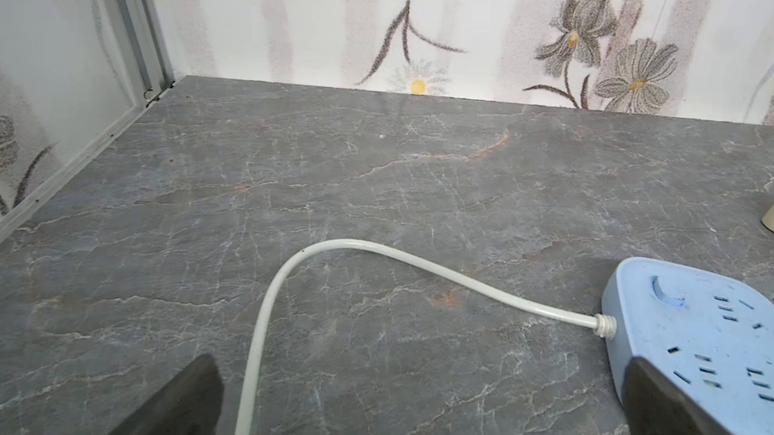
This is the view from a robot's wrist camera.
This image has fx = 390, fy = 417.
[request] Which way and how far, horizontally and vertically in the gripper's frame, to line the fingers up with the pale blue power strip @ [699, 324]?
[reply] You'd move 14.5 cm right and 7.8 cm down.
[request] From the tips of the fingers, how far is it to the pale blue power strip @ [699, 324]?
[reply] Something like 18.5 cm.
